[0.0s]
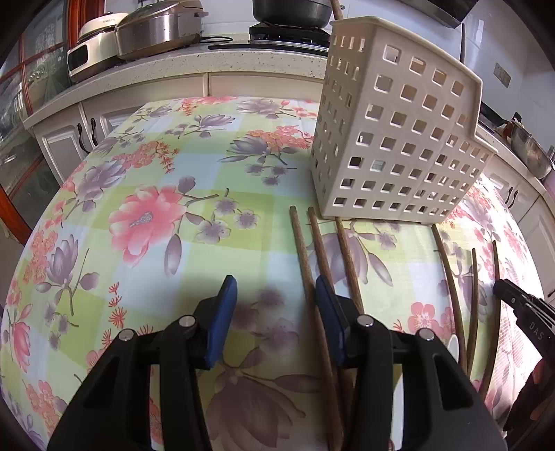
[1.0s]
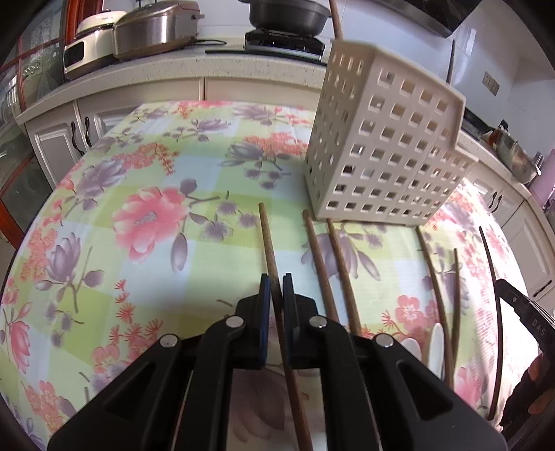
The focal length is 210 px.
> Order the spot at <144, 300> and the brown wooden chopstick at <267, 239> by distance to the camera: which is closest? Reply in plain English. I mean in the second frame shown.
The spot at <144, 300> is closest.
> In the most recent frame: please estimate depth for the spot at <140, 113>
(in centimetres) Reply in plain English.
Roughly 30.6 centimeters.
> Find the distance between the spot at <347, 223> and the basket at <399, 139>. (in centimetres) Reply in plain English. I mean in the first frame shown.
Approximately 8.4 centimeters.
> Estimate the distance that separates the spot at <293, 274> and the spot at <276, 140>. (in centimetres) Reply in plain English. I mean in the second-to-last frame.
17.3 centimeters
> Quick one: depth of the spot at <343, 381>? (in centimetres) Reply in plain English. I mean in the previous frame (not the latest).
The spot at <343, 381> sits about 9.7 centimeters away.
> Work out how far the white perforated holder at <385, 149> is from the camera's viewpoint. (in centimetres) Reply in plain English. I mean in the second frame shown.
That's 12.8 centimeters.
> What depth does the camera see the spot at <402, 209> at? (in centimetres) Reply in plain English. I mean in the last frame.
Roughly 18.0 centimeters from the viewpoint.
